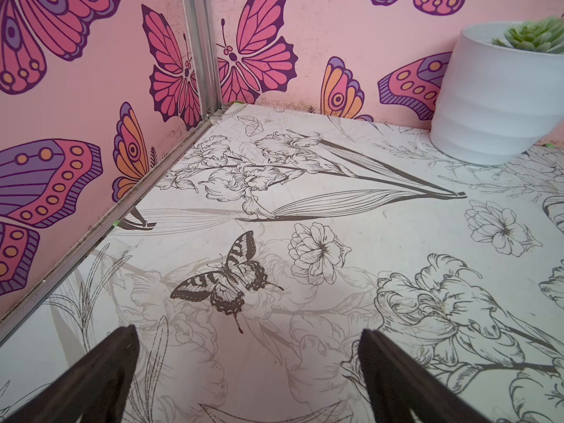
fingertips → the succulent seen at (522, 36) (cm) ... 38
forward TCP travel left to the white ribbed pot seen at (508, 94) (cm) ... 19
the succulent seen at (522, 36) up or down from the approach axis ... up
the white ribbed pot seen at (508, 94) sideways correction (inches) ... right 10
